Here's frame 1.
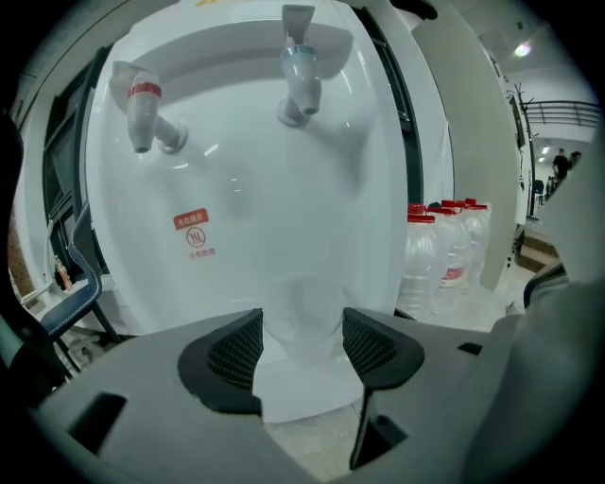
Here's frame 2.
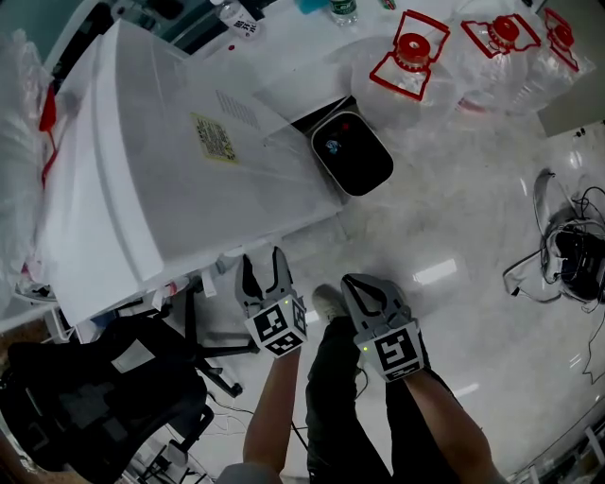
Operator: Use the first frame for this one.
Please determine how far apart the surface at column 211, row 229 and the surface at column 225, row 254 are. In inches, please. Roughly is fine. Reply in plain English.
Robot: In the real scene, the surface at column 211, row 229 and the surface at column 225, row 254 are separated by 1 inch, point to point.
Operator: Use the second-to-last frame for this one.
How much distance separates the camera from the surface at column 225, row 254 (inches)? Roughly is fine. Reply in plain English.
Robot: From the look of it, the surface at column 225, row 254 is 5 inches from the camera.
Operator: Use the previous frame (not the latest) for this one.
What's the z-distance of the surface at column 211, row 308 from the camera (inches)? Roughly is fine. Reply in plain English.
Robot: The scene depth at the surface at column 211, row 308 is 5 inches.
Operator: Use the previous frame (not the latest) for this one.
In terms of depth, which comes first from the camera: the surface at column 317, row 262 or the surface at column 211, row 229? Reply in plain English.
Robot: Between the surface at column 211, row 229 and the surface at column 317, row 262, the nearer to the camera turns out to be the surface at column 211, row 229.
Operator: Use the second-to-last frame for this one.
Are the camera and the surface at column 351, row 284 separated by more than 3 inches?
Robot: yes
